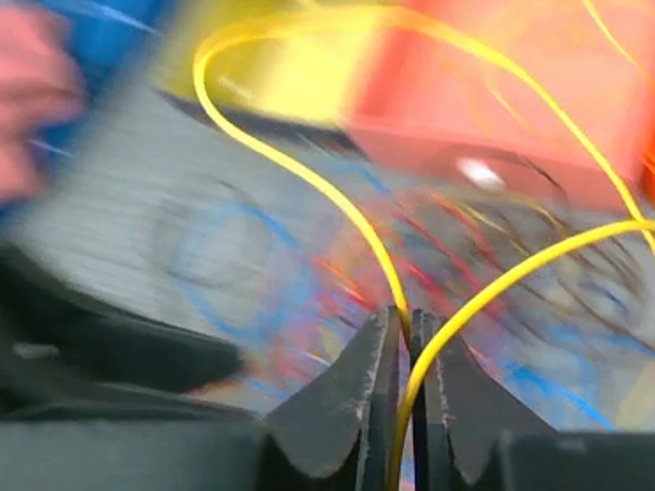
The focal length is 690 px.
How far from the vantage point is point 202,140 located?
58.1cm

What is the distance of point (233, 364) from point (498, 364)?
0.530 ft

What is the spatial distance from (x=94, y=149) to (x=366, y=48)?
0.843 ft

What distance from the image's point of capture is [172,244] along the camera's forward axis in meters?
0.554

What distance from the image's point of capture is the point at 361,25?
1.824 feet

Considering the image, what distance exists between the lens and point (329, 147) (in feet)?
1.612

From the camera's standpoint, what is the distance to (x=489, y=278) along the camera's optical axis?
16.80 inches

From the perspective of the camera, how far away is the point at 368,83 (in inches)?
18.04

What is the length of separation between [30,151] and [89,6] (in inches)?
5.44

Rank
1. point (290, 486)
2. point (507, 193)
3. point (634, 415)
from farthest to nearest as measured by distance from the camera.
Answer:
1. point (507, 193)
2. point (634, 415)
3. point (290, 486)

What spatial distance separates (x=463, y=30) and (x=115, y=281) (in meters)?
0.330

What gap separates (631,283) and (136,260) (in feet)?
1.213

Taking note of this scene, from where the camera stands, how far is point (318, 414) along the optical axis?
3.52 inches

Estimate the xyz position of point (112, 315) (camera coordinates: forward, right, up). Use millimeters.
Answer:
(320, -94, -31)

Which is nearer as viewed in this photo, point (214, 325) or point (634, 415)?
point (634, 415)

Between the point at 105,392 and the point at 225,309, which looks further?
the point at 225,309

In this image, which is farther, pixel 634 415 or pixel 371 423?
pixel 634 415

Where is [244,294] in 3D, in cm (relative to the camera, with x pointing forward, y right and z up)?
(50.9, -5.8, -3.5)

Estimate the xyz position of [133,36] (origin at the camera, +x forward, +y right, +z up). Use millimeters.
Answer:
(627, -166, 182)

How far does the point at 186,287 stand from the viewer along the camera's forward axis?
0.533 m

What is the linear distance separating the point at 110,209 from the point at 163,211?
0.178 ft

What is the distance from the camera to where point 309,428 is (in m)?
0.084

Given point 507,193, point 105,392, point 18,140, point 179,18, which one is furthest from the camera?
point 179,18
